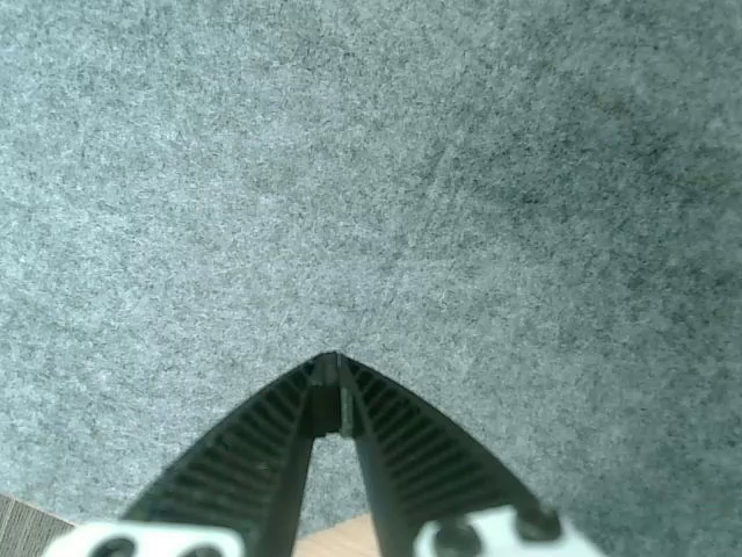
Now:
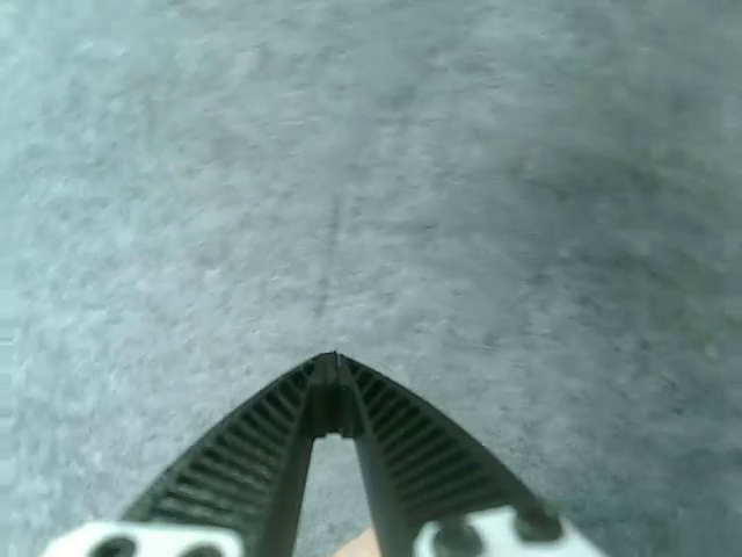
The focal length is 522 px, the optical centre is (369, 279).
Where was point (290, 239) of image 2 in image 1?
[371, 182]
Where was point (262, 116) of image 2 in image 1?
[370, 18]
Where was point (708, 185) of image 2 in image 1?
out of view
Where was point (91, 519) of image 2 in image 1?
[86, 439]
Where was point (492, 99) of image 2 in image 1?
[655, 66]
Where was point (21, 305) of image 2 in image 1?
[24, 189]
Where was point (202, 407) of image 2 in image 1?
[232, 348]
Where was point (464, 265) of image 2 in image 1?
[564, 254]
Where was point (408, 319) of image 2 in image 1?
[486, 301]
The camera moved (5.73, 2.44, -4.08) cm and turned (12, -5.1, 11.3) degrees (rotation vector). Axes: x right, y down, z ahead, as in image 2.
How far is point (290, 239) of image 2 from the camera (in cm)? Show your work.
Match in image 1: (371, 182)
Lens distortion: small
Corrected for the turn = (371, 182) rotated by (-12, 5.1, -11.3) degrees = (409, 289)
Shift in x = 409 - 290 = 119 px
Pixels from centre = 409 - 369 = 40 px
Depth = (focal length * move right - pixels from centre * move ahead) / shift = (522 * 5.73 - 40 * (-4.08)) / 119 = (2991.06 - (-163.2)) / 119 = 3154.26 / 119 = 26.5 cm
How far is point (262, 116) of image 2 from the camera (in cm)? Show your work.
Match in image 1: (370, 18)
Lens distortion: small
Corrected for the turn = (370, 18) rotated by (-12, 5.1, -11.3) degrees = (377, 143)
Shift in x = 377 - 262 = 115 px
Pixels from centre = 377 - 369 = 8 px
Depth = (focal length * move right - pixels from centre * move ahead) / shift = (522 * 5.73 - 8 * (-4.08)) / 115 = (2991.06 - (-32.64)) / 115 = 3023.7 / 115 = 26.3 cm
